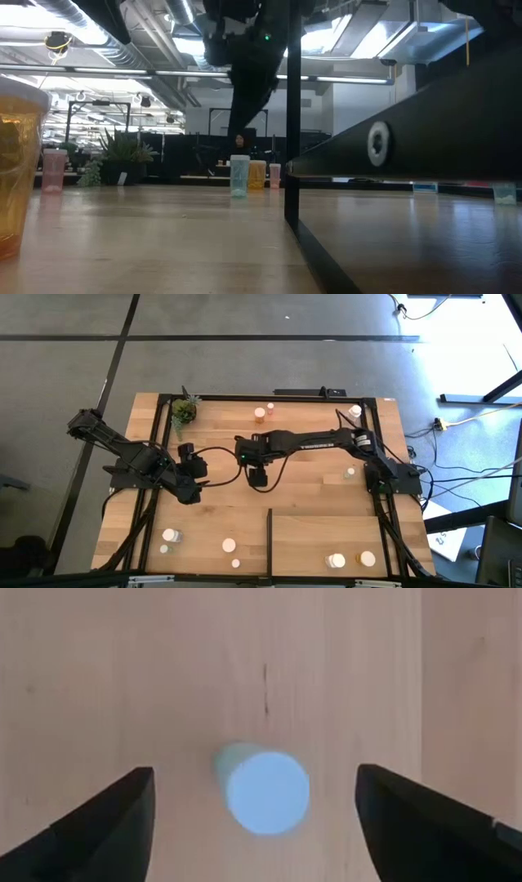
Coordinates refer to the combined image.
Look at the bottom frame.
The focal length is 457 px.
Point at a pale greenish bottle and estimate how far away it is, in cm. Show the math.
Location: (261, 787)
Opposite edges: (261, 746), (261, 835)
Size in pixels = 835 - 746 = 89 px
Real size ≈ 2.8 cm
Distance = focal length · real size / size in pixels = 457 · 2.8 / 89 = 14.4 cm
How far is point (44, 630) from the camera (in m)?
0.196
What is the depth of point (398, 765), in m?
0.211
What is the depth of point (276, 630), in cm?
20.5
